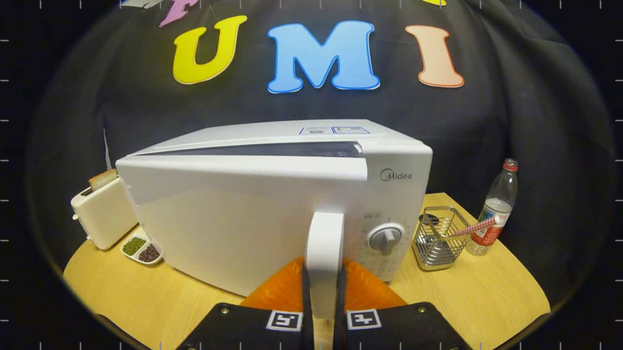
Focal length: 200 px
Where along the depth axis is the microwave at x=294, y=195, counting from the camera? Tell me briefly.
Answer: 5.2 inches from the camera.
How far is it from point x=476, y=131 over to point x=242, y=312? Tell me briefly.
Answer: 27.8 inches
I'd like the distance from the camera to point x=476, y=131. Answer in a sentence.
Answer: It's roughly 17.9 inches from the lens.
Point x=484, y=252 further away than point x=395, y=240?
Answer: Yes.
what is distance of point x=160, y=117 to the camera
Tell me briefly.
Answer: About 23.1 inches.
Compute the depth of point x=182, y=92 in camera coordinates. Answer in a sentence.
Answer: I'd say 22.1 inches.
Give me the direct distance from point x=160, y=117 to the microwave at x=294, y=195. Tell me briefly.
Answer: Approximately 30.7 inches.
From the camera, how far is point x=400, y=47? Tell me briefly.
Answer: Roughly 18.2 inches from the viewpoint.
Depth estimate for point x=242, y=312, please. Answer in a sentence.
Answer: Its depth is about 2.7 inches.
